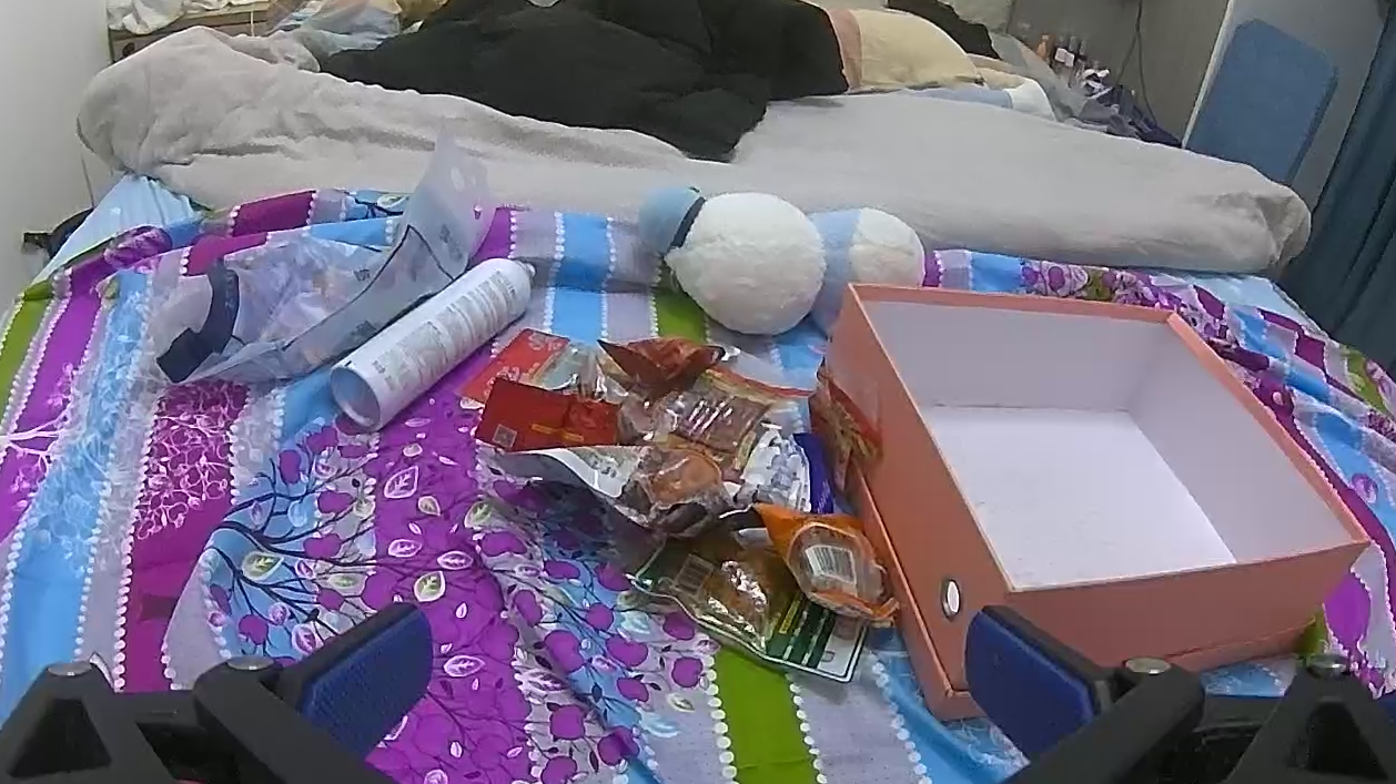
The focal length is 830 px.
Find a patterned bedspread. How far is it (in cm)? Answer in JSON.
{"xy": [125, 520], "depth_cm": 47.0}
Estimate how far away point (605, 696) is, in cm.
43.0
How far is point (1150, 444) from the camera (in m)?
0.715
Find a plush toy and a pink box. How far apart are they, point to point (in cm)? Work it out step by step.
Plush toy: pixel (760, 265), depth ≈ 71.2 cm
Pink box: pixel (1069, 460), depth ≈ 68.0 cm
Offset in the image plane ≈ 32.0 cm
Depth offset = 71.2 − 68.0 = 3.2 cm
Total distance = √(offset in the image plane² + depth offset²) = √(32.0² + 3.2²) = 32.2 cm
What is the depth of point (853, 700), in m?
0.469
